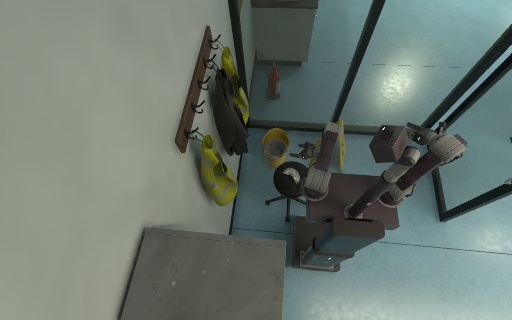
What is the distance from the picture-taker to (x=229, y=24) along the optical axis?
75.58 inches

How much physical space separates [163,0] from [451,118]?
2754 millimetres

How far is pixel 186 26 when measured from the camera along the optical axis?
3.651 feet

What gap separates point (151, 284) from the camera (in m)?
0.782

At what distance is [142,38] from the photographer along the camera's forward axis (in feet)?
2.566

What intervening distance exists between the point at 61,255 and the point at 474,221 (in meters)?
3.245

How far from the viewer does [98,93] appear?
613 millimetres

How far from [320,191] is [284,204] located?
1504mm

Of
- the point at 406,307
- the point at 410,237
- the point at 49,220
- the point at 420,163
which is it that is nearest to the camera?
the point at 49,220

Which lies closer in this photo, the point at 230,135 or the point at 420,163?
the point at 420,163

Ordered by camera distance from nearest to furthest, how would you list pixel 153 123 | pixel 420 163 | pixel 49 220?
pixel 49 220 → pixel 153 123 → pixel 420 163

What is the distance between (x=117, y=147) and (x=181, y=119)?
0.436m

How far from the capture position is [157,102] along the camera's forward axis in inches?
35.60

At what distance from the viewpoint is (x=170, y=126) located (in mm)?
1024

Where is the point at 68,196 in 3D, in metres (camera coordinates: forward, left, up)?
(0.546, 0.384, -0.075)

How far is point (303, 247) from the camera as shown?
229.8 cm

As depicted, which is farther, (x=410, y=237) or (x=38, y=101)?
(x=410, y=237)

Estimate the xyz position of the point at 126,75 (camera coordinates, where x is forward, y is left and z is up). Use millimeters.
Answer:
(716, 348, 227)

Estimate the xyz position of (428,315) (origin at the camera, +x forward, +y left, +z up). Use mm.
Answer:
(2238, -1449, -1307)

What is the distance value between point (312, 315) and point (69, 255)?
223.1 cm

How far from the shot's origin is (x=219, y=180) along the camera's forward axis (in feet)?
5.192

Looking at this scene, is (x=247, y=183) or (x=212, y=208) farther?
(x=247, y=183)

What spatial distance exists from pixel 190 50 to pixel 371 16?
4.357 ft
